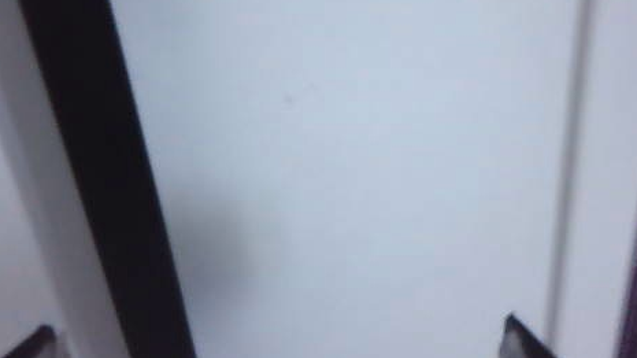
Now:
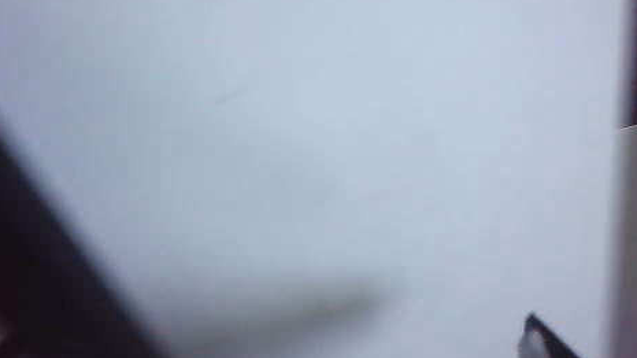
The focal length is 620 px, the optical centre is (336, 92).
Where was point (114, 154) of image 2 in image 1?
out of view
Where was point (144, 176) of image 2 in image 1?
out of view
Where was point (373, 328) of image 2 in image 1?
out of view
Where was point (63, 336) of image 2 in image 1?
moved
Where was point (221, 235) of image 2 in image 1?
out of view
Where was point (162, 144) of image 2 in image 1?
out of view
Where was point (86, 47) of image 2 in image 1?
out of view
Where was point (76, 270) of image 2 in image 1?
moved
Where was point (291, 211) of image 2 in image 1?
out of view
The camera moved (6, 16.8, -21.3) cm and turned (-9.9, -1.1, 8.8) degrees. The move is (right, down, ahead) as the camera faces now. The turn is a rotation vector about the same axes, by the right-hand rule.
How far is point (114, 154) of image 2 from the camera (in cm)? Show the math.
Same point in image 1: out of view, so can't triangulate
Estimated depth ≈ 9.8 cm
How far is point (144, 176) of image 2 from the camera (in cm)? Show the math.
Same point in image 1: out of view, so can't triangulate
Estimated depth ≈ 10.1 cm
